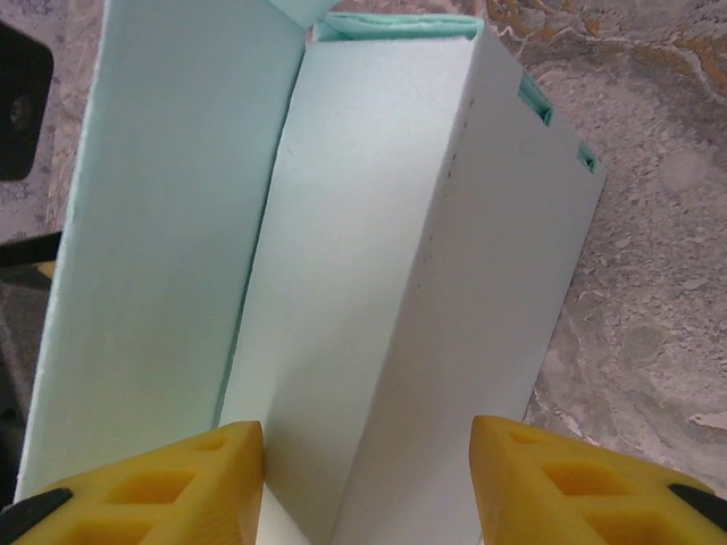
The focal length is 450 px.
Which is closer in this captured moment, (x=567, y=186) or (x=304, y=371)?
(x=304, y=371)

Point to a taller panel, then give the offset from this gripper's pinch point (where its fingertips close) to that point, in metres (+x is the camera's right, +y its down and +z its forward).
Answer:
(159, 216), offset (-0.039, -0.046, -0.012)

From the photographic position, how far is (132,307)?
3.24 inches

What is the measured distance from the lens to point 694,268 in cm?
13.1

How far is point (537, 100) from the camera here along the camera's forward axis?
9.3cm

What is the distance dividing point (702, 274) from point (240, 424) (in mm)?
135

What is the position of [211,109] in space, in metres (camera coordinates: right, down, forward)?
(-0.029, -0.031, 0.083)

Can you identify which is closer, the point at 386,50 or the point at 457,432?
the point at 386,50

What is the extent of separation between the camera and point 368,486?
8.4 cm

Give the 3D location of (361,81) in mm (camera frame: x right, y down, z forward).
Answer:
(-1, -36, 83)

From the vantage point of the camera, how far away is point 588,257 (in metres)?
0.149

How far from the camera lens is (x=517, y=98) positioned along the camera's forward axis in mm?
86

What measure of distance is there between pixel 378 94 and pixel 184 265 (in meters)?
0.050

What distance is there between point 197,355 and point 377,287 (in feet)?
0.147

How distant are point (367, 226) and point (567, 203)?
0.245ft

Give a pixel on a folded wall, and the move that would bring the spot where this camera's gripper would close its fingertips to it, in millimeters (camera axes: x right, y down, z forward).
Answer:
(386,261), offset (3, -37, -16)

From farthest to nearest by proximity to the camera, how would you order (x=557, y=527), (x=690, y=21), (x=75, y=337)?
1. (x=690, y=21)
2. (x=75, y=337)
3. (x=557, y=527)

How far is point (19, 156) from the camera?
13.3cm

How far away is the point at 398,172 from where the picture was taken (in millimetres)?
77
